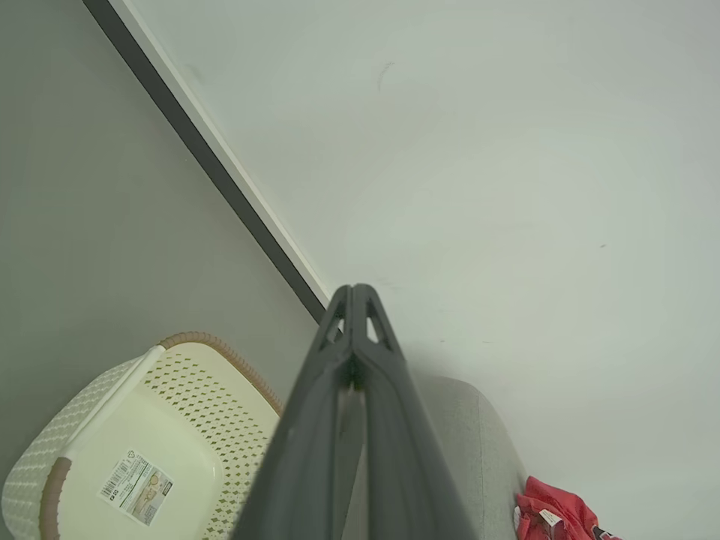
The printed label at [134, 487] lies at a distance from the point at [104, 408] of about 19.5 cm.
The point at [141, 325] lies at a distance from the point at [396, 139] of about 43.4 cm.
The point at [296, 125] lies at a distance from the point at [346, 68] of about 11.2 cm.
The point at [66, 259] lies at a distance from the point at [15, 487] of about 23.0 cm.
